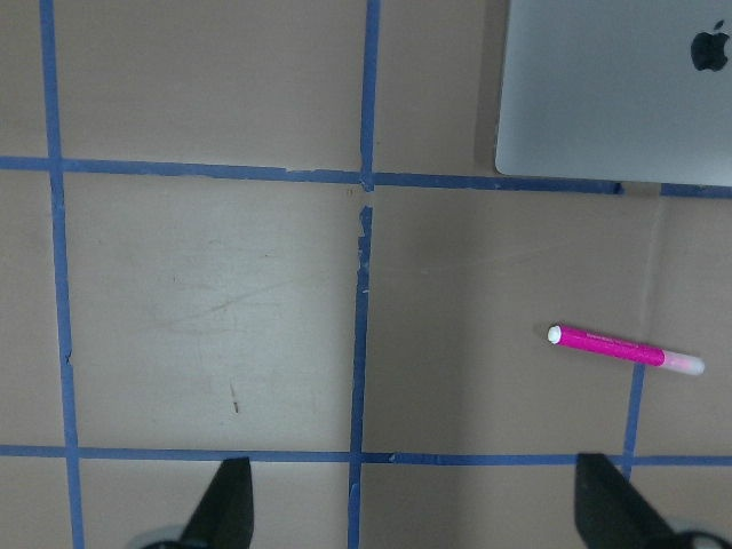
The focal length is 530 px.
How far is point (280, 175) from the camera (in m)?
0.413
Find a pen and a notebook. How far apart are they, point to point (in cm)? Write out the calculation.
Pen: at (626, 349), depth ≈ 44.1 cm
Notebook: at (618, 93), depth ≈ 40.2 cm
Gap in the image plane ≈ 20.2 cm
Depth gap = 44.1 − 40.2 = 3.9 cm
Straight-line distance = √(gap in the image plane² + depth gap²) = √(20.2² + 3.9²) = 20.6 cm
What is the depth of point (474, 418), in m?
0.458
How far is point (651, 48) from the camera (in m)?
0.397
